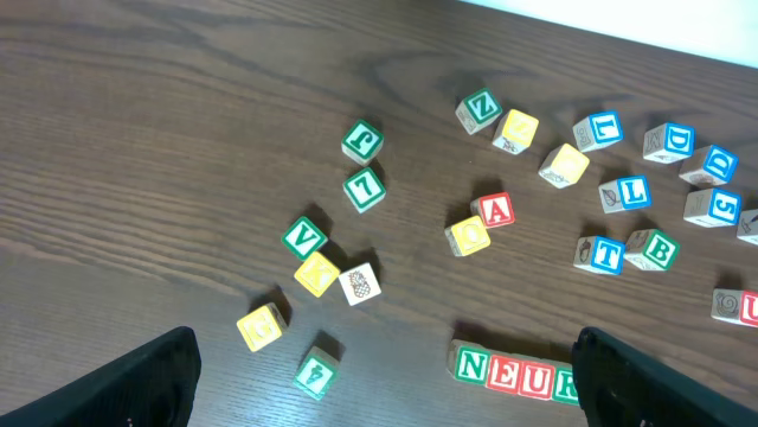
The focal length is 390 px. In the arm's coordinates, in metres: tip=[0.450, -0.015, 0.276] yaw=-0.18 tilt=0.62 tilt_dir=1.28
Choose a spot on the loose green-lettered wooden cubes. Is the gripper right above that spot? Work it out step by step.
Loose green-lettered wooden cubes: pixel (364, 187)
Spot straight below the gripper: (357, 295)
Offset right in the picture: about 0.005 m
Offset up in the picture: about 0.097 m
Picture right, in the arm's axes = (cos(yaw), sin(yaw)) = (cos(-0.18), sin(-0.18)) = (0.984, -0.179)
Picture up, in the arm's axes = (-sin(yaw), cos(yaw)) = (0.179, 0.984)
Move = offset right * picture right + offset up * picture up = 0.005 * (0.984, -0.179) + 0.097 * (0.179, 0.984) = (0.022, 0.095) m
Target = tip + move = (0.450, -0.015) + (0.022, 0.095) = (0.472, 0.080) m
Length of the move = sqrt(0.022^2 + 0.095^2) = 0.098 m
Lined up (within 0.02 m)? 0.098 >= 0.02, so no
